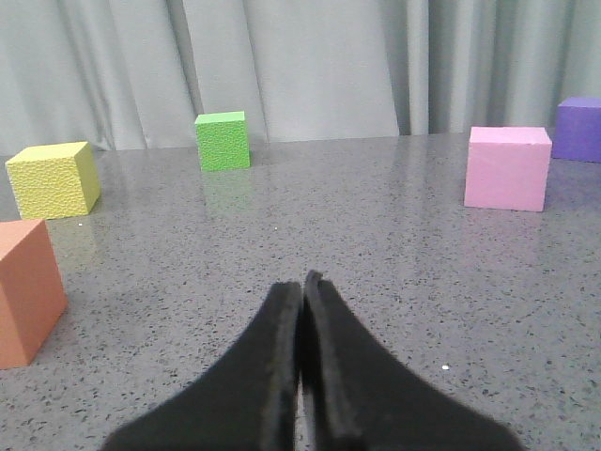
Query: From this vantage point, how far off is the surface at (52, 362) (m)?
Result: 0.251 meters.
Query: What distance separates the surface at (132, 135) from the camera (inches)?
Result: 27.5 inches.
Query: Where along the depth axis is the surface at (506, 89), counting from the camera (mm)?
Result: 686 millimeters.
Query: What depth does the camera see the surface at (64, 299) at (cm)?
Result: 29.9 centimeters.
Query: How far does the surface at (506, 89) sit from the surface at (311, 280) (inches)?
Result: 26.4 inches.
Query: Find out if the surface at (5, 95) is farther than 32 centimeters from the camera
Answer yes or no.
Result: Yes.
